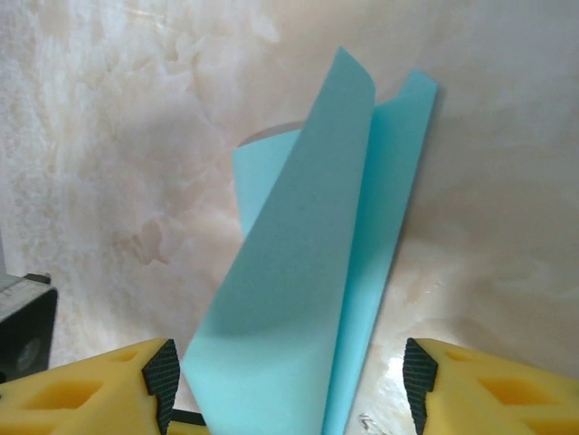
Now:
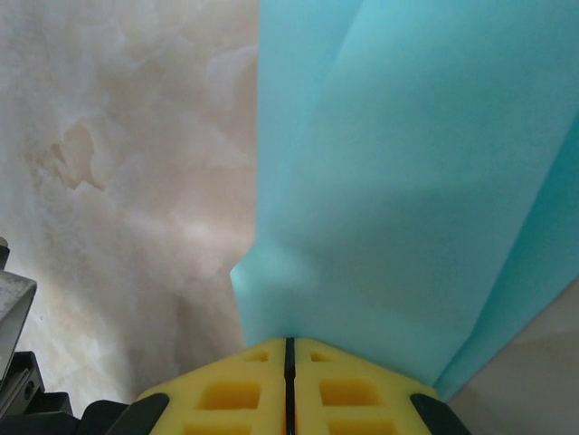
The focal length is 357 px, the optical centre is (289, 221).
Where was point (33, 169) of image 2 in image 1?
[118, 252]
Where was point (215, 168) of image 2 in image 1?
[238, 245]
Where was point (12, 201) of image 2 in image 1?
[100, 277]
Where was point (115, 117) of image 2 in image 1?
[175, 215]
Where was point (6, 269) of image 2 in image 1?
[92, 332]
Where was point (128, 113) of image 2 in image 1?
[184, 213]
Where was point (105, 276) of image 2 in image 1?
[168, 327]
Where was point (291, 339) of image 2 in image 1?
on the gripper
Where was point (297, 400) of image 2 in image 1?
on the gripper
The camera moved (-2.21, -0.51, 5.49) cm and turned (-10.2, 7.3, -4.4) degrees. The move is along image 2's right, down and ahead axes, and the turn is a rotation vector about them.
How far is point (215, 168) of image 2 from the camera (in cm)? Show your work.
In image 1: (238, 245)
Lens distortion: small
Corrected for the turn = (238, 245) rotated by (10.2, -7.3, 4.4) degrees = (191, 175)
Parallax in x = 191 - 215 = -24 px
Pixels from centre = 191 - 289 = -98 px
Depth = (focal length * move right - pixels from centre * move ahead) / parallax = (357 * (-2.21) - (-98) * 5.49) / (-24) = (-788.97 - (-538.02)) / (-24) = -250.95 / (-24) = 10.5 cm
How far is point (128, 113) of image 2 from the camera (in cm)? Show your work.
In image 1: (184, 213)
Lens distortion: small
Corrected for the turn = (184, 213) rotated by (10.2, -7.3, 4.4) degrees = (133, 136)
Parallax in y = 136 - 113 = 23 px
Pixels from centre = 136 - 221 = -85 px
Depth = (focal length * move down - pixels from centre * move ahead) / parallax = (357 * (-0.51) - (-85) * 5.49) / 23 = (-182.07 - (-466.65)) / 23 = 284.58 / 23 = 12.4 cm
